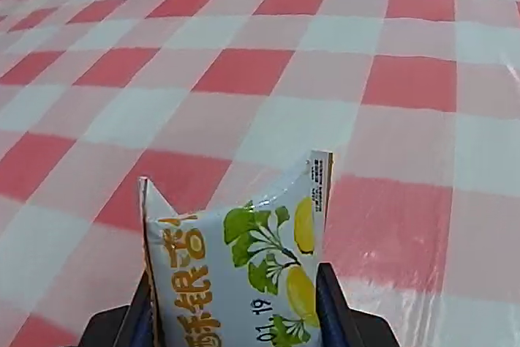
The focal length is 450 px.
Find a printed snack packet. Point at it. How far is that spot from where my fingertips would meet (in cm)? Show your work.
Where the fingertips would meet: at (241, 289), depth ≈ 12.9 cm
Printed snack packet: at (233, 274), depth ≈ 9.5 cm
Forward = object depth − fingertip depth = 9.5 − 12.9 = -3.4 cm
Right of the fingertips ≈ -0.2 cm
Down from the fingertips ≈ -1.3 cm
Distance = √(forward² + right² + down²) = √((-3.4)² + (-0.2)² + (-1.3)²) = 3.6 cm
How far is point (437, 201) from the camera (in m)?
0.186
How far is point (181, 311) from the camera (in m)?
0.097
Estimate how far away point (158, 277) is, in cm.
10.0
